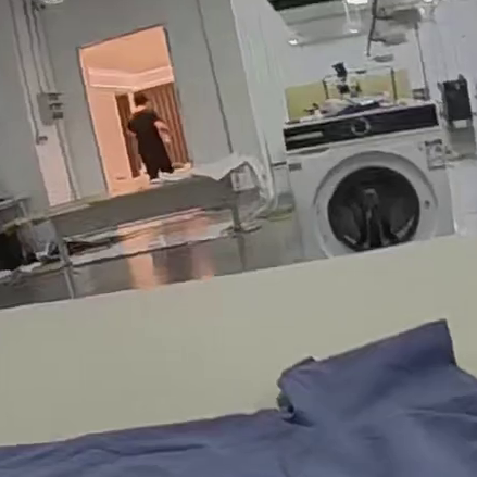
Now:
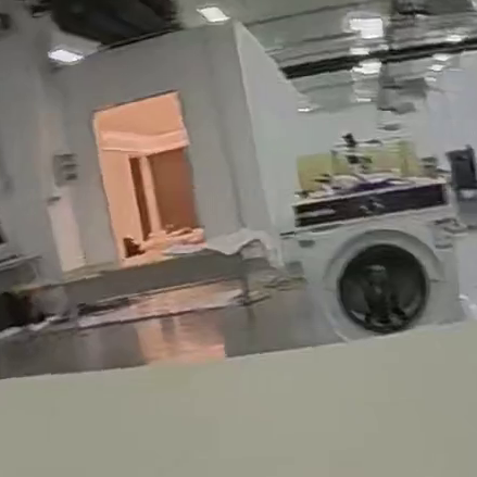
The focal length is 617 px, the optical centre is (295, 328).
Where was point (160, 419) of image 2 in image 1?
[150, 333]
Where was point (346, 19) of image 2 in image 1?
out of view
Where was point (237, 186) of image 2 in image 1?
[226, 118]
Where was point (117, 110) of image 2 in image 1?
[104, 46]
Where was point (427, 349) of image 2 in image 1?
[421, 256]
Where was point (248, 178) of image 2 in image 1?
[237, 110]
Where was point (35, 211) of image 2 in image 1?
[22, 151]
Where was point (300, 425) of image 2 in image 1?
[292, 331]
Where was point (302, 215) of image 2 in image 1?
[291, 139]
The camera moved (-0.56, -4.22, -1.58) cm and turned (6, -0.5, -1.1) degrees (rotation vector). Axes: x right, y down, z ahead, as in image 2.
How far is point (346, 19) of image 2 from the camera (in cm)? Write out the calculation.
Match in image 1: out of view, so can't triangulate
Depth ≈ 850.8 cm
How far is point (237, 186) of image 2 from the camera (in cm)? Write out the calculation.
Match in image 1: (226, 118)
Lens distortion: too large to triangulate
Depth ≈ 723.4 cm
